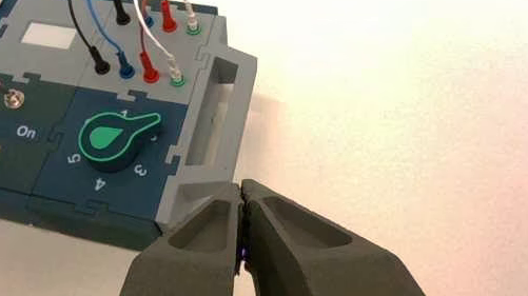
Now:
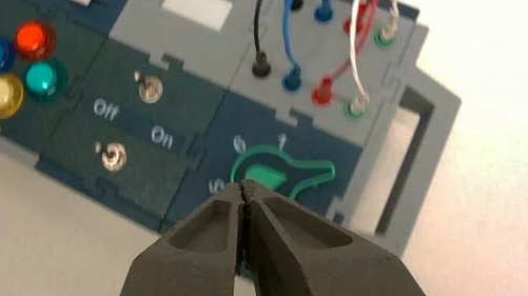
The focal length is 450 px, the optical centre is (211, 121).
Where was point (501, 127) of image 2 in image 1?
[318, 94]
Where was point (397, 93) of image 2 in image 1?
[209, 62]
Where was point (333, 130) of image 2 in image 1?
[163, 97]
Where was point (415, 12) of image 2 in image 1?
[215, 9]
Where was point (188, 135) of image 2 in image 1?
[47, 125]
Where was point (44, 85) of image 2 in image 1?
out of view
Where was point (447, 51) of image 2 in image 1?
[267, 49]
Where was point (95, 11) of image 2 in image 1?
out of view
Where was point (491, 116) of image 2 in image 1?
[309, 87]
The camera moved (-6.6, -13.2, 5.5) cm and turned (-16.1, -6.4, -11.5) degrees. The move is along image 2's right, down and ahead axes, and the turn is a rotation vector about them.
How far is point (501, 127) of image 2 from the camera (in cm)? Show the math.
Match in image 1: (318, 94)
Lens distortion: small
Without the rotation = (318, 94) rotated by (16.1, 6.4, 11.5) degrees = (397, -11)
Shift in y = -11 − 127 = -138 px
Pixels from centre = -11 − 121 = -132 px
Depth = (focal length × move down − pixels from centre × move ahead) ÷ shift = (450 × (-13.2) − (-132) × 5.5) ÷ (-138) = (-5940 − (-726)) ÷ (-138) = -5214 ÷ (-138) = 37.8 cm
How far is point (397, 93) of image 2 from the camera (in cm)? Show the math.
Match in image 1: (209, 62)
Lens distortion: small
Without the rotation = (209, 62) rotated by (16.1, 6.4, 11.5) degrees = (288, -69)
Shift in y = -69 − 93 = -162 px
Pixels from centre = -69 − 121 = -190 px
Depth = (focal length × move down − pixels from centre × move ahead) ÷ shift = (450 × (-13.2) − (-190) × 5.5) ÷ (-162) = (-5940 − (-1045)) ÷ (-162) = -4895 ÷ (-162) = 30.2 cm
